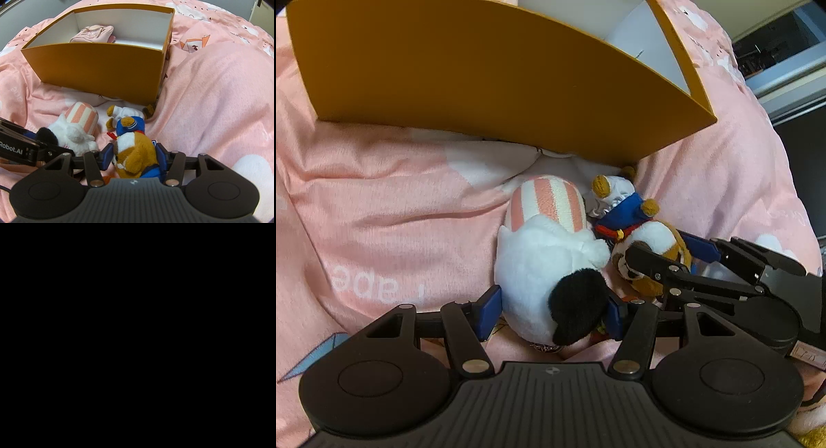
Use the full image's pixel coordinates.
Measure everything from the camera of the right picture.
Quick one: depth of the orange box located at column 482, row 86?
134 millimeters.
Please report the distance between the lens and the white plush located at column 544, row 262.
134 millimeters.
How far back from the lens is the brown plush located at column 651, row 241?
185 millimeters.
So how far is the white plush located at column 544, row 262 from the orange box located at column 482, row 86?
109 millimeters.
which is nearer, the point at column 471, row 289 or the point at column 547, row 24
The point at column 547, row 24.
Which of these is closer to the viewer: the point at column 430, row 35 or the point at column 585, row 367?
The point at column 585, row 367.
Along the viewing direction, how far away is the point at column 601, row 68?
124 millimeters.
